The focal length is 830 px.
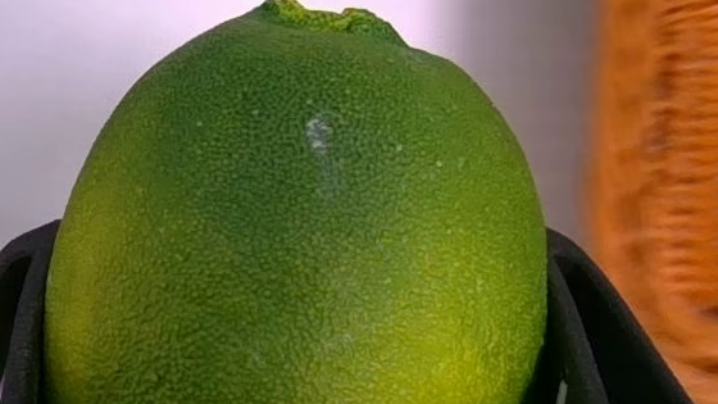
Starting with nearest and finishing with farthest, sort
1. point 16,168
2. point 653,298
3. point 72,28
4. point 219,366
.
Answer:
point 219,366, point 653,298, point 16,168, point 72,28

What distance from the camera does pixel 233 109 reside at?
93 millimetres

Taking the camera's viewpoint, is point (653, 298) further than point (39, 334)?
Yes

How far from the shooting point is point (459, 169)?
0.097 meters

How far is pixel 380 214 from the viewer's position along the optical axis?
0.292 feet

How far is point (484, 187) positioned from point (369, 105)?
0.016 metres

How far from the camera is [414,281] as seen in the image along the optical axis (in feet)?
0.291

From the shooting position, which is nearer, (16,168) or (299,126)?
(299,126)

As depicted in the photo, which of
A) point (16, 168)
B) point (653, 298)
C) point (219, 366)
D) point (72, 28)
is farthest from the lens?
point (72, 28)

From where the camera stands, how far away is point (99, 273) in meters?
0.091

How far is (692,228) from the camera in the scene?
29.1cm

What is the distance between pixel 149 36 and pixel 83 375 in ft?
0.836

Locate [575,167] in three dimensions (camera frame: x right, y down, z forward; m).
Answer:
(0.073, -0.011, 0.310)

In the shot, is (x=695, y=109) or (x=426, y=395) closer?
(x=426, y=395)

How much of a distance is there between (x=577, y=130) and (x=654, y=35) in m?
0.088

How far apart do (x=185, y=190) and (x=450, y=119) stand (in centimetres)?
3.2

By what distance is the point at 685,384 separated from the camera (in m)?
0.197

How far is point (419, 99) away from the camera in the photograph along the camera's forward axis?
3.91 inches

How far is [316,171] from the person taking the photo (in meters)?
0.089

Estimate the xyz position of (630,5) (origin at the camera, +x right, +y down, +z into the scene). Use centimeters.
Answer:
(6.5, -4.8, 22.8)

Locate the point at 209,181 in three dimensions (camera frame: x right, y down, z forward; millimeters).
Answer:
(-16, -2, 89)

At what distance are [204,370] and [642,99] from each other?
0.545 feet

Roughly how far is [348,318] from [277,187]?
0.016 metres
